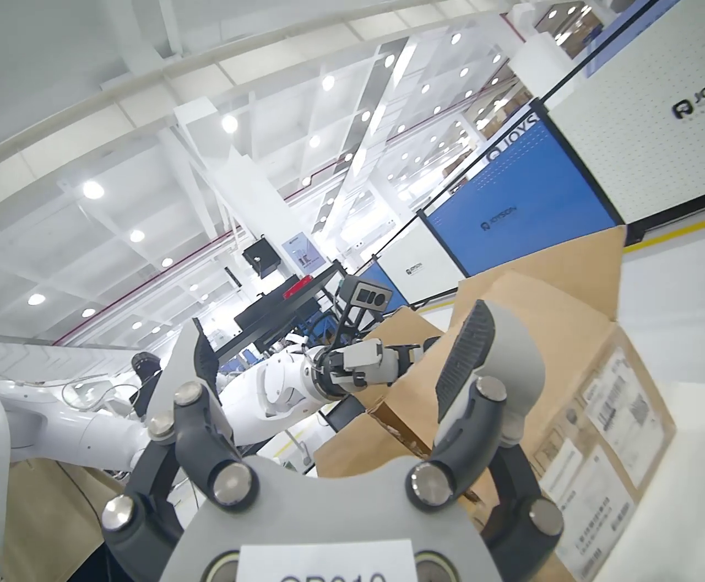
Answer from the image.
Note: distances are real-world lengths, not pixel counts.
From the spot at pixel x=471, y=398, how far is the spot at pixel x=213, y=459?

0.072 meters

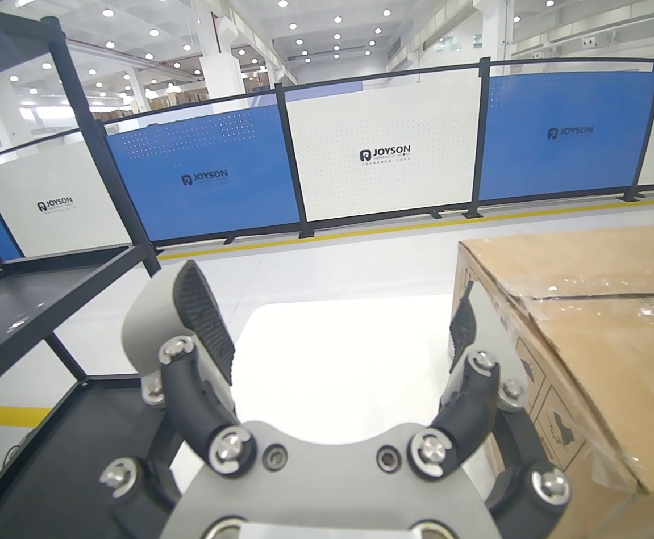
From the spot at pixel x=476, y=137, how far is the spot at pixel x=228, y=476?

2.529 meters

